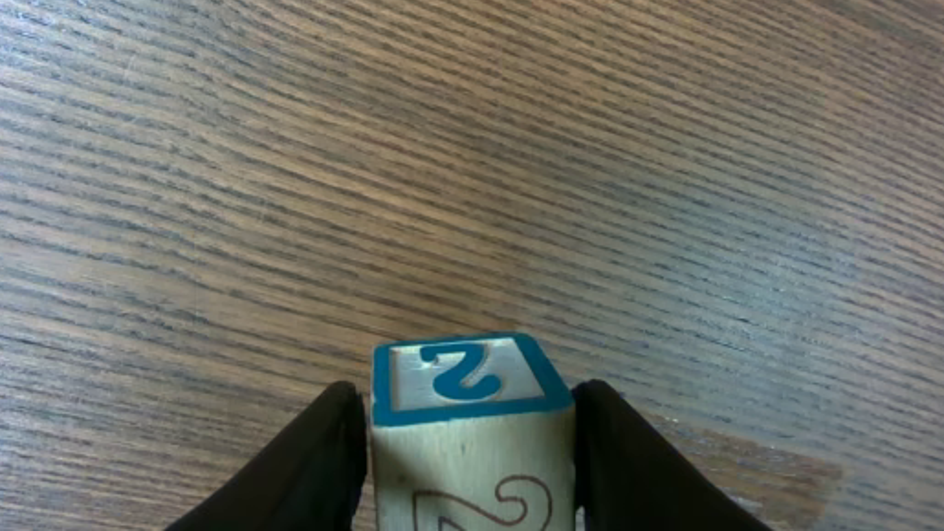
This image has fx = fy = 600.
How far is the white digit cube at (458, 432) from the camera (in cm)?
8.1
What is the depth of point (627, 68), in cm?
11.1
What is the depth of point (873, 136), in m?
0.123
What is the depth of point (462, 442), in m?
0.080
